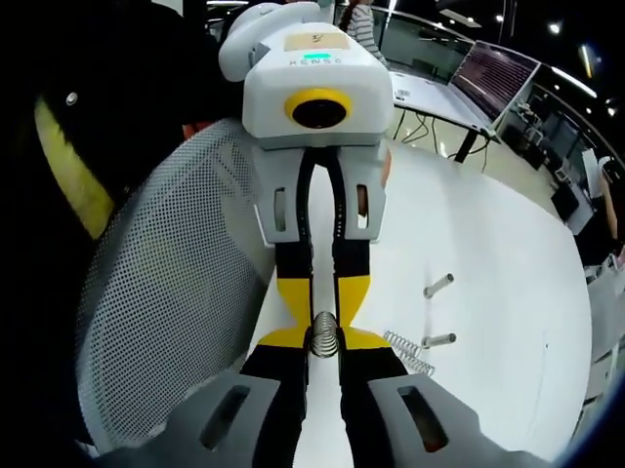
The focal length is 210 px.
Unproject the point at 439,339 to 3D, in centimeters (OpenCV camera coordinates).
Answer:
(13.5, 11.5, 18.5)

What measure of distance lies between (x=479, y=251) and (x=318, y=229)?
30.3 centimetres

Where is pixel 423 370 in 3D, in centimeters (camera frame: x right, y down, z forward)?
(12.9, 16.8, 19.7)

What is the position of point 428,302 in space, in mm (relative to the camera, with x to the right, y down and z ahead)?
(150, 90, 251)

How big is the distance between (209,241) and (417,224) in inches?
12.29

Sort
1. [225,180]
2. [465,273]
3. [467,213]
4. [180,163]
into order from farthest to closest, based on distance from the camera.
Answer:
[467,213]
[465,273]
[225,180]
[180,163]

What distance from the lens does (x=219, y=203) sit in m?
0.217

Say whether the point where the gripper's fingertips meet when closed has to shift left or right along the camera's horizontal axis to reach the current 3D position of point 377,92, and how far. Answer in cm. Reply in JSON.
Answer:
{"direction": "right", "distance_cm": 1.7}

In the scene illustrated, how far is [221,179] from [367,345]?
0.222m

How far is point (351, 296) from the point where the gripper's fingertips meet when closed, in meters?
0.029

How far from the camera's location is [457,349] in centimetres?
21.2

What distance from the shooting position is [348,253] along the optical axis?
12.4 cm

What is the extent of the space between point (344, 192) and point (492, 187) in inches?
22.41

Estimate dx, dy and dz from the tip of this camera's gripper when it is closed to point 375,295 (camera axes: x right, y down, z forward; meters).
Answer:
(0.067, 0.013, 0.130)

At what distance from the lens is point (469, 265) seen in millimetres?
286

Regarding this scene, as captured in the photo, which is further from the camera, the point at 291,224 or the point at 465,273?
the point at 465,273

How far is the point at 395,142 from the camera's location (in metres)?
0.467

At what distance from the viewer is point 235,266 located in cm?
24.5

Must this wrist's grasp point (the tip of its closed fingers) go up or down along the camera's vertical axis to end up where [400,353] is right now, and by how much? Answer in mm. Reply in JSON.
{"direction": "down", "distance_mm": 81}

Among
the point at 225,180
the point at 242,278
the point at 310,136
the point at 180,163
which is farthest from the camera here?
the point at 242,278

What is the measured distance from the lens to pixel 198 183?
189mm

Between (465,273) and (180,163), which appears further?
(465,273)

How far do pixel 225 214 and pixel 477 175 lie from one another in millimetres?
610

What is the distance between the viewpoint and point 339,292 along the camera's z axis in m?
0.125

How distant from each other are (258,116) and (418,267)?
28.4 centimetres

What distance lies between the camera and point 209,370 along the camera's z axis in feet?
0.607
